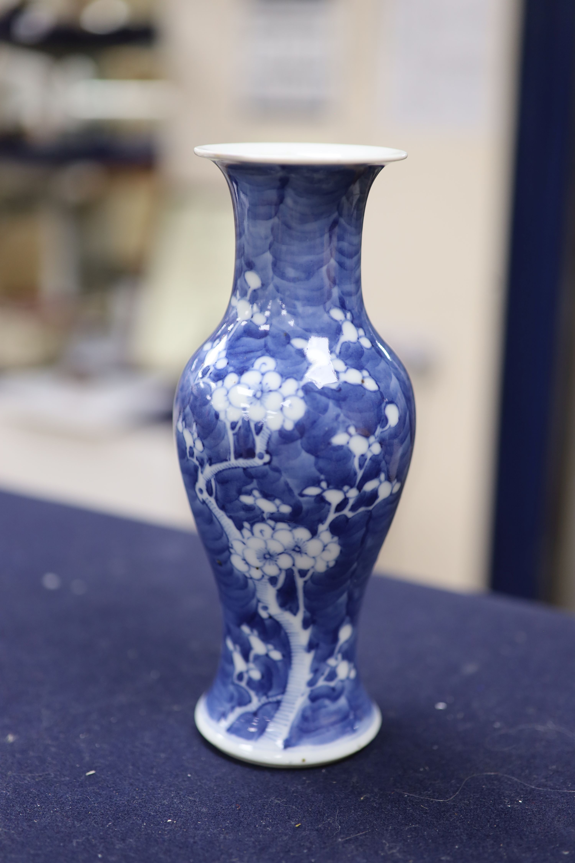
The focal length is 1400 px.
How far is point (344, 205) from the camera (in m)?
0.577
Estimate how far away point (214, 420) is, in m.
0.575
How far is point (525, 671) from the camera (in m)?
0.697
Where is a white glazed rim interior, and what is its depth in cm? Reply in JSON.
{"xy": [299, 153], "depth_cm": 57.2}
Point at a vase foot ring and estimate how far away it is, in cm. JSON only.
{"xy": [289, 754], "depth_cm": 61.2}
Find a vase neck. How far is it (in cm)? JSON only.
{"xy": [299, 234], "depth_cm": 57.5}
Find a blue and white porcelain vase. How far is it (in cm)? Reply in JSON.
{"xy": [295, 455], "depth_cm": 56.6}
